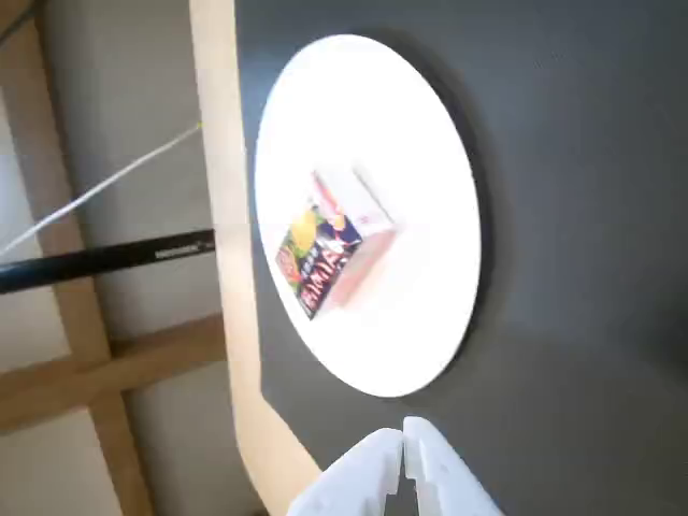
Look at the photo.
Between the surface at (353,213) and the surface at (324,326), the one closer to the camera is the surface at (353,213).
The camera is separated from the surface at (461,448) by nineteen centimetres.
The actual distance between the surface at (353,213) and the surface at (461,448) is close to thirteen centimetres.
